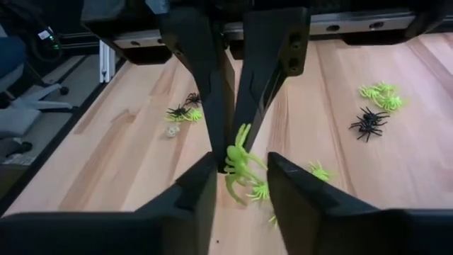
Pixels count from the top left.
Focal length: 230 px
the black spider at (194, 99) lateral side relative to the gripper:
left
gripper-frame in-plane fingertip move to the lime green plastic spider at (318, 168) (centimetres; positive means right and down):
(8.8, 7.2)
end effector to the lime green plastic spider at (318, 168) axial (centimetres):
11.5
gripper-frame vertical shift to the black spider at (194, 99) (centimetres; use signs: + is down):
3.0
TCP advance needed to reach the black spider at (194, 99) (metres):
0.244
